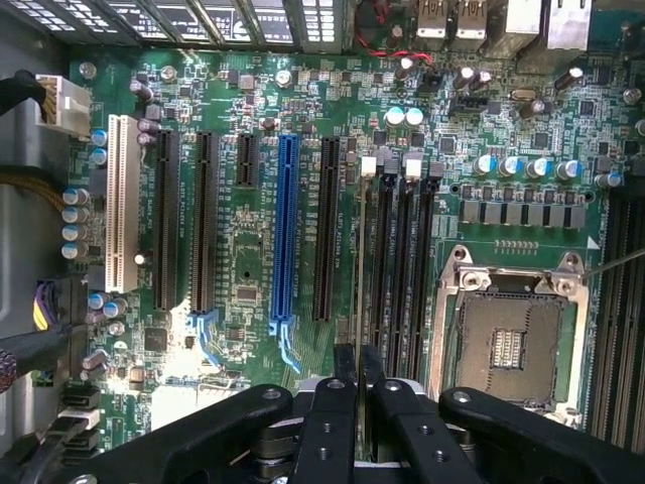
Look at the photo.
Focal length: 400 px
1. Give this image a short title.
Robot gripper over a motherboard
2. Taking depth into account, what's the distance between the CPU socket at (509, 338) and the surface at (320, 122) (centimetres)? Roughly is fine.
14 cm
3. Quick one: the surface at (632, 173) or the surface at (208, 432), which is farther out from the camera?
The surface at (632, 173)
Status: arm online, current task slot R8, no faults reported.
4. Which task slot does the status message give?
R8
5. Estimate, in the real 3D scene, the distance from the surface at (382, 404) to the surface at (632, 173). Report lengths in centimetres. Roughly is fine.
18 cm
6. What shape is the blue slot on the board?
Long, narrow rectangle
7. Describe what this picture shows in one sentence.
A black robot gripper reaches over a green computer motherboard with several long expansion slots, memory slots and a metal-framed CPU socket.
